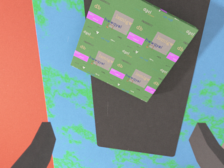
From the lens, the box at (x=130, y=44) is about 37.8 centimeters away.
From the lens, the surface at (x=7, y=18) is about 138.2 centimeters away.
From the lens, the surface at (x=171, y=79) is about 43.1 centimeters away.
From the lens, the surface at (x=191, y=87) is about 43.2 centimeters away.
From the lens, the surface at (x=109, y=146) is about 59.1 centimeters away.
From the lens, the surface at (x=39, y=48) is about 45.9 centimeters away.
